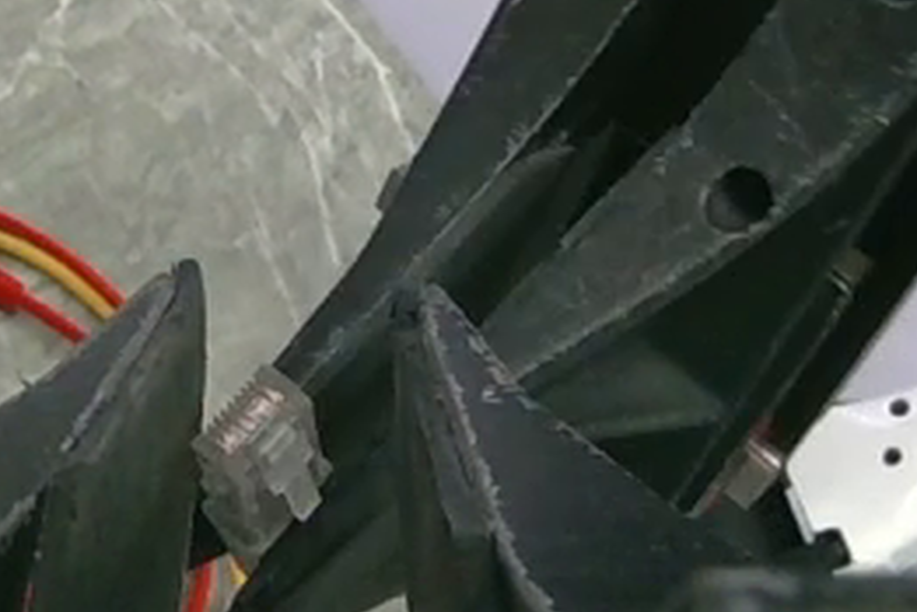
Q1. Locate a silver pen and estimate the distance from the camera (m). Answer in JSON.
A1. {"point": null, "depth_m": null}

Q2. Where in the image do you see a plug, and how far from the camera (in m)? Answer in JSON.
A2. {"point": [260, 456], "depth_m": 0.150}

